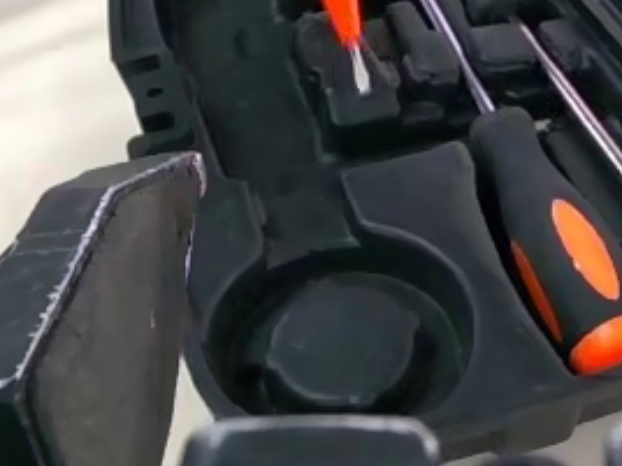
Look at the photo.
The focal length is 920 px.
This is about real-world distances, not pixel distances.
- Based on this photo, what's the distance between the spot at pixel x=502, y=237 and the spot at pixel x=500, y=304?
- Approximately 2.9 cm
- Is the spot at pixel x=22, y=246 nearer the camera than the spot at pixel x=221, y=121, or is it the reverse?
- The spot at pixel x=22, y=246
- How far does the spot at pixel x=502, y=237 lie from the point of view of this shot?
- Approximately 23.1 cm
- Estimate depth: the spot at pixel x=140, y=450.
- Approximately 7.9 cm
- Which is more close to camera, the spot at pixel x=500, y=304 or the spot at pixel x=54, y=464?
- The spot at pixel x=54, y=464
